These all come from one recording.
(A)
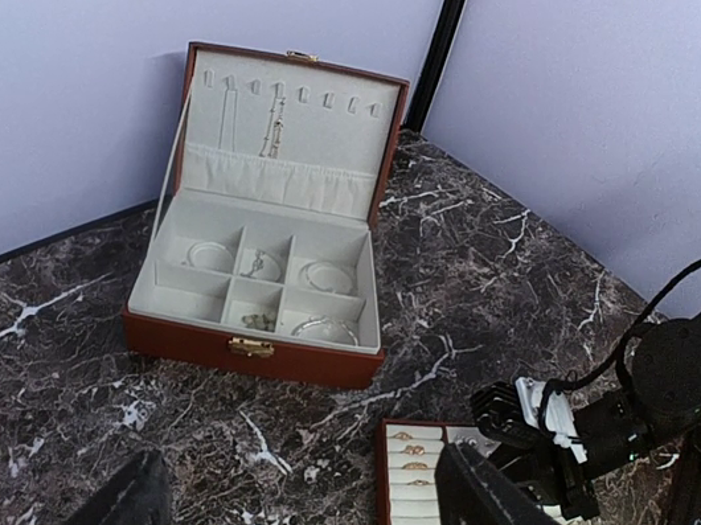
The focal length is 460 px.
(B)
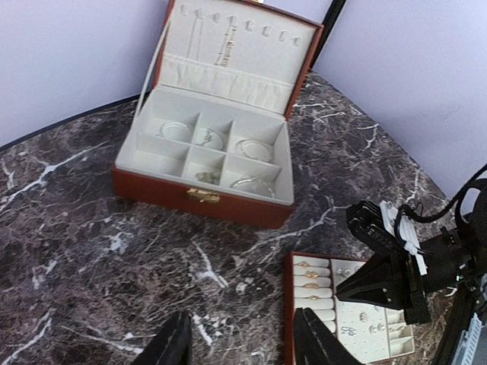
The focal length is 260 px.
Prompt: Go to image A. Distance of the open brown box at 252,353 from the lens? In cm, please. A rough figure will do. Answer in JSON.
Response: {"answer_cm": 38}

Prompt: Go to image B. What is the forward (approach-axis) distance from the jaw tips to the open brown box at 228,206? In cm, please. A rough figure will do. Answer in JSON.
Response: {"answer_cm": 22}

